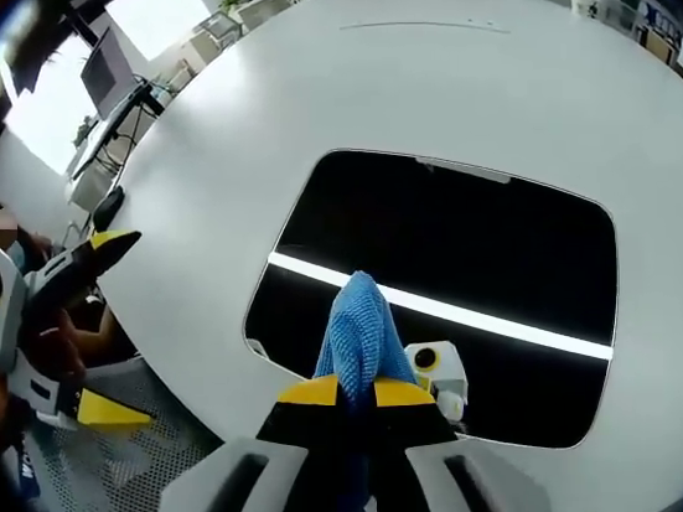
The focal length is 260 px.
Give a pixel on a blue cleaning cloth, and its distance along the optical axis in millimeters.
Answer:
[358, 325], 101 millimeters

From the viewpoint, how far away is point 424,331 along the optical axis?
129mm

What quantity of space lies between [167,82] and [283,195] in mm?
4082

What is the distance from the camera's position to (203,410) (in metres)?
0.151

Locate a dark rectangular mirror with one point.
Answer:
[451, 269]

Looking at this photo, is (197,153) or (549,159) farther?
(197,153)

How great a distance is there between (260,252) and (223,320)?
0.058 m

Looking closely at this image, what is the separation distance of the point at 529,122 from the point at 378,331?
218 millimetres

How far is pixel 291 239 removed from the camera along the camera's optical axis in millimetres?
177

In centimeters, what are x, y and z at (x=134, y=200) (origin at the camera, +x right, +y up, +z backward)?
(-34.0, 9.3, -32.2)

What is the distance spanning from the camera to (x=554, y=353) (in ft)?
0.324

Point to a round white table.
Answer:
(427, 83)

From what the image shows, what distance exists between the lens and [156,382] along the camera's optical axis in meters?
0.171

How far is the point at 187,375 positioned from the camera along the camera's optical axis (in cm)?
16.7

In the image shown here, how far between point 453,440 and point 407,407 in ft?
0.069

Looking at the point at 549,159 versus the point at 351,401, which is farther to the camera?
the point at 549,159

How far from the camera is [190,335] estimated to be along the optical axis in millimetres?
180

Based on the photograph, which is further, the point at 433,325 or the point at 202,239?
the point at 202,239

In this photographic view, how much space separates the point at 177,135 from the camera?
0.351m

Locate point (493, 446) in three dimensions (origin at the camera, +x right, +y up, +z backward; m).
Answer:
(0.082, -0.102, -0.093)
